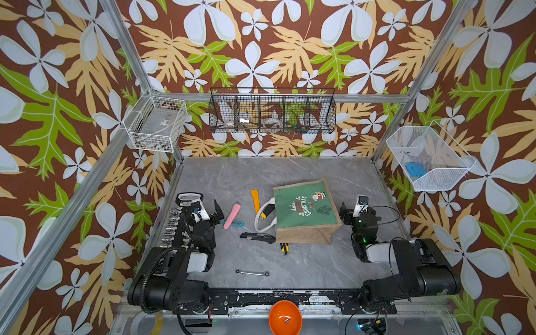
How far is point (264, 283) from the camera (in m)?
0.805
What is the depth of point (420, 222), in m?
0.898
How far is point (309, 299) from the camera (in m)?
0.768
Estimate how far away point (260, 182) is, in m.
1.115
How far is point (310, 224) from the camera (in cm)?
79.7
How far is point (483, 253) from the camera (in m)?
0.628
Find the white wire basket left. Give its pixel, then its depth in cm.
(154, 124), 86.5 cm
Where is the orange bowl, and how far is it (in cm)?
(285, 318), 71.6 cm
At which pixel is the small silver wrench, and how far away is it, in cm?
(267, 274), 81.9 cm
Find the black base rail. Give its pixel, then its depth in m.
(343, 302), 0.753 m
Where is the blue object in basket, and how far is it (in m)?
(415, 169), 0.815 m
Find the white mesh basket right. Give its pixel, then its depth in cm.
(432, 159), 82.8 cm
